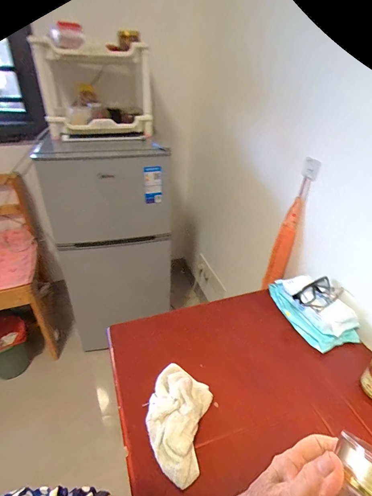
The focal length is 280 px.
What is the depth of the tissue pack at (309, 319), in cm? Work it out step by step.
Endpoints: (277, 279), (343, 344)
True span: about 23.9 cm
Apparent span = sqrt((343 - 277)^2 + (344 - 279)^2) = 93 px
Distance from the camera = focal length * true span / apparent span = 280 * 23.9 / 93 = 72.0 cm
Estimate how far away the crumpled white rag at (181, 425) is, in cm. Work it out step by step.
Endpoints: (185, 371), (167, 478)
True span: about 19.7 cm
Apparent span = sqrt((185 - 167)^2 + (478 - 371)^2) = 109 px
Distance from the camera = focal length * true span / apparent span = 280 * 19.7 / 109 = 50.6 cm
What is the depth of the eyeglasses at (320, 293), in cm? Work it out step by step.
Endpoints: (292, 297), (343, 289)
True span: about 13.2 cm
Apparent span = sqrt((343 - 292)^2 + (297 - 289)^2) = 52 px
Distance from the camera = focal length * true span / apparent span = 280 * 13.2 / 52 = 71.1 cm
